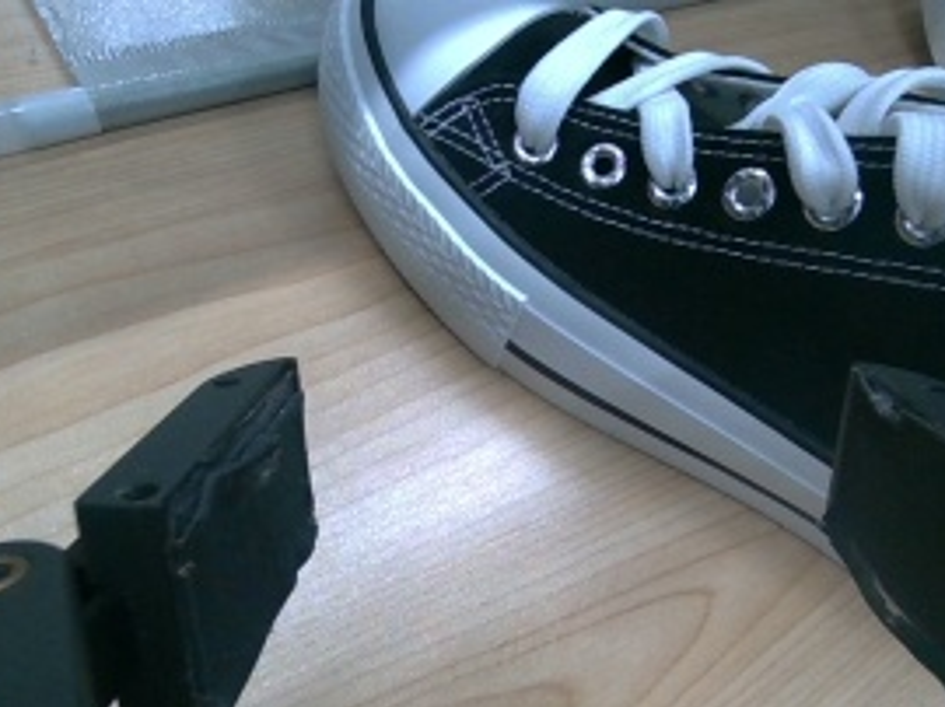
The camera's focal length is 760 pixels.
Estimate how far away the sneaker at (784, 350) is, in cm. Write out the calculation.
Physical size ≈ 9.4 cm
Edges: (755, 505), (839, 65)
Size in pixels = sqrt((839 - 755)^2 + (505 - 65)^2) = 448 px
Depth = focal length * physical size / size in pixels = 760 * 9.4 / 448 = 15.9 cm
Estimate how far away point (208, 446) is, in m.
0.080
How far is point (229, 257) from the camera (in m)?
0.185
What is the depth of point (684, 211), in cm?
15.3
